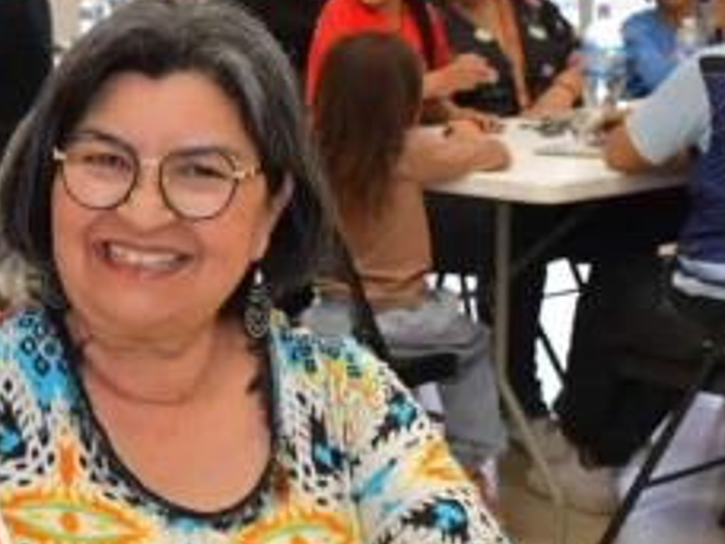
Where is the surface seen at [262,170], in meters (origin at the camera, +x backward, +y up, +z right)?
(-1.78, 0.09, -0.08)

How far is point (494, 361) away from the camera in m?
4.48

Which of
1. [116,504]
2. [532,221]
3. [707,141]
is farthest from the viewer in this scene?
[532,221]

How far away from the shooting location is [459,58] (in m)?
5.33

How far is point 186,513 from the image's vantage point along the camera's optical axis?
5.53ft

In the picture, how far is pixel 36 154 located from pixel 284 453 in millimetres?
332

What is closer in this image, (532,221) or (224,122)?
(224,122)

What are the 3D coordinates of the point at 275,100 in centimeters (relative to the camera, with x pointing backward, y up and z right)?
(-178, 15, -7)

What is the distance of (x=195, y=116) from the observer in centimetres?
174

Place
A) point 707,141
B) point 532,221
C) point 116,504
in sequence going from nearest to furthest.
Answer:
1. point 116,504
2. point 707,141
3. point 532,221

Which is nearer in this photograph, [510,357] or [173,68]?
[173,68]

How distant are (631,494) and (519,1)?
7.05 ft

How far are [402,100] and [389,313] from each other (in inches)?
16.2

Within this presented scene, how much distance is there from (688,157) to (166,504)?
9.15ft

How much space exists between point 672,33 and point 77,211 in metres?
4.24

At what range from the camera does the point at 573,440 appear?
4676 mm

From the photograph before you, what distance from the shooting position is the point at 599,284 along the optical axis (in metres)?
4.62

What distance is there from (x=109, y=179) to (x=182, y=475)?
0.82 feet

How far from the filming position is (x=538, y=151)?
475 centimetres

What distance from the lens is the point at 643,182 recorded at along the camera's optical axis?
437 cm

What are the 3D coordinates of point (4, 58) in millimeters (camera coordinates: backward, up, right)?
(-5503, 565, -949)

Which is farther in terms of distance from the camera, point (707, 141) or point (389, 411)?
point (707, 141)

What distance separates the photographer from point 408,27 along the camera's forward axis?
17.7 ft
